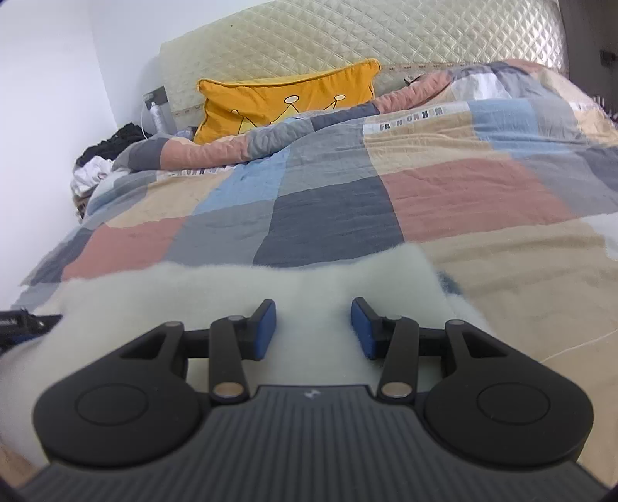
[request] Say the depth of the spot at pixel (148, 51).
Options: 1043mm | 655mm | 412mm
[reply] 1043mm
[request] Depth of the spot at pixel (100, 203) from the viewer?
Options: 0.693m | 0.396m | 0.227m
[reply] 0.693m
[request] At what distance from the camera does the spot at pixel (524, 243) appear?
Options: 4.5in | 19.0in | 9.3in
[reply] 9.3in
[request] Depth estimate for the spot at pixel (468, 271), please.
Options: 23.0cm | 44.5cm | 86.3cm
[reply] 23.0cm
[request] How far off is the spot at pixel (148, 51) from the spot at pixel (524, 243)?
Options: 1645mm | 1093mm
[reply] 1645mm
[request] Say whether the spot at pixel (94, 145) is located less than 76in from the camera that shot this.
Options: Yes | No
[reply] Yes
